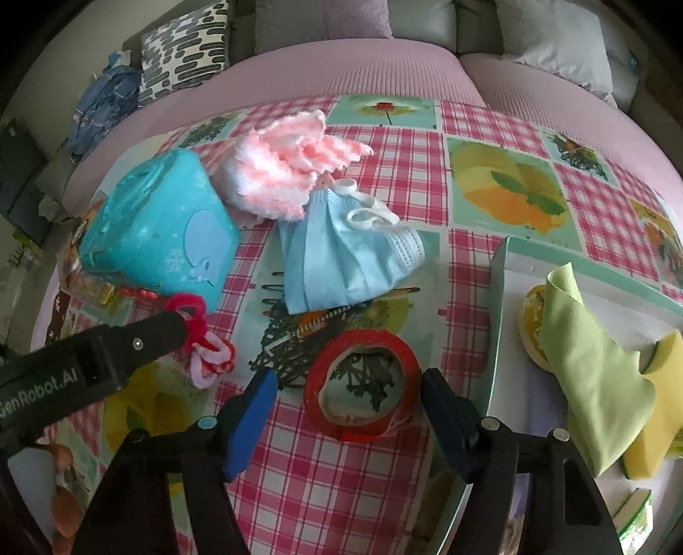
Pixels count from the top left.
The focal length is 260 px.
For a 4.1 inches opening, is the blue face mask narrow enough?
Yes.
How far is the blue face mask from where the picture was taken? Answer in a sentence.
The depth is 5.4 inches.
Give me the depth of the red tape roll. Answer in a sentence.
It's about 4.7 inches away.
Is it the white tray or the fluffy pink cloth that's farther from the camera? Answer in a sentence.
The fluffy pink cloth is further away.
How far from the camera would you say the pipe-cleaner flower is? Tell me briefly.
5.0 inches, roughly.
